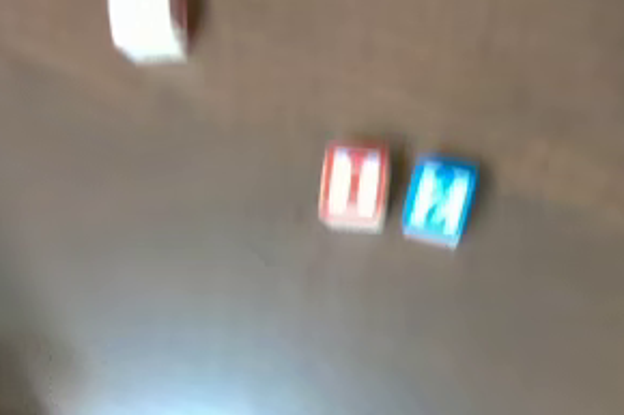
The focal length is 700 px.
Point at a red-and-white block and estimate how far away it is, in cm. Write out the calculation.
Position in the image: (356, 175)
Edge pixels: (352, 228), (357, 144)
Apparent size = sqrt((357 - 352)^2 + (228 - 144)^2) = 84 px
Physical size ≈ 4.1 cm
Depth = focal length * physical size / apparent size = 700 * 4.1 / 84 = 34.2 cm
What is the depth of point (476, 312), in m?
0.366
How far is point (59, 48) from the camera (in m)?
0.384
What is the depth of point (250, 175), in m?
0.376
